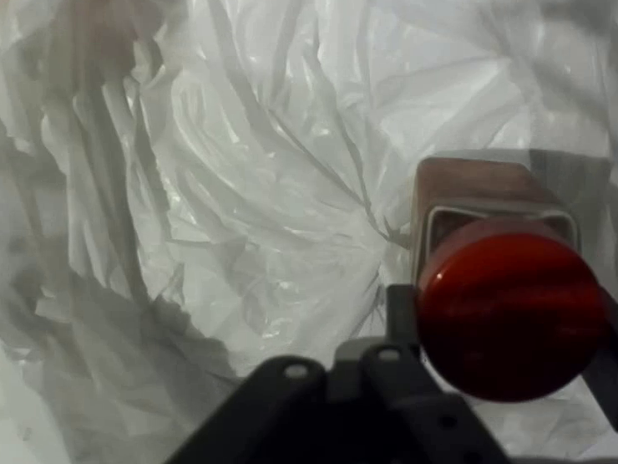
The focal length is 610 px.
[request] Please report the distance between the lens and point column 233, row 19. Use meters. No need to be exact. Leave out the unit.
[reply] 0.25
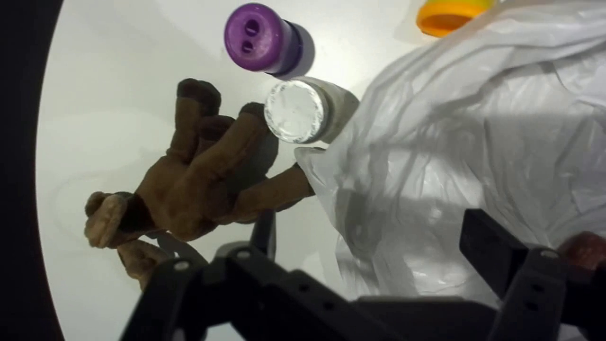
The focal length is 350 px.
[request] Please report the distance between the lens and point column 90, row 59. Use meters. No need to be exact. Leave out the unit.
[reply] 0.35
